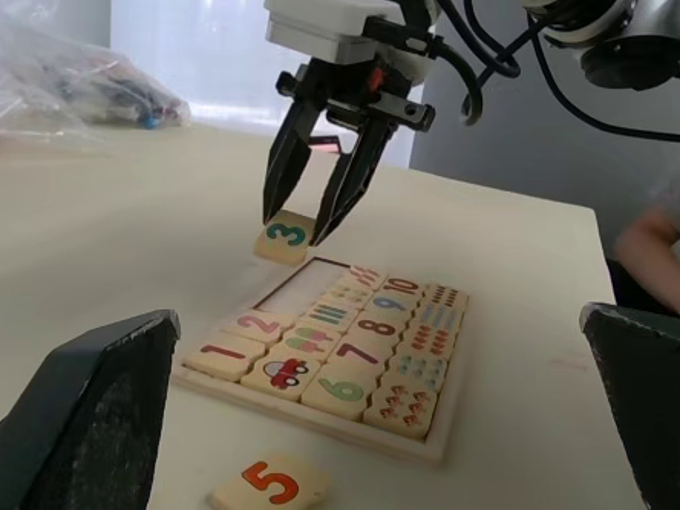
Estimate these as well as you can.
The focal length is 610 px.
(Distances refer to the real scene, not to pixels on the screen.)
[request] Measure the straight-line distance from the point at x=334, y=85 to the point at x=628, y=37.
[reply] 8.1 in
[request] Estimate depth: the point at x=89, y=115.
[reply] 30.0 in
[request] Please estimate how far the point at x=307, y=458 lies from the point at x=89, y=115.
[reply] 26.3 in
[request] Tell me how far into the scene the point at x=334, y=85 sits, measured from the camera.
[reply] 13.2 in
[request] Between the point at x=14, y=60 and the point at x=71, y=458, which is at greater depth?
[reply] the point at x=14, y=60
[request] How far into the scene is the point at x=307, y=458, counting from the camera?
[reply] 9.0 in
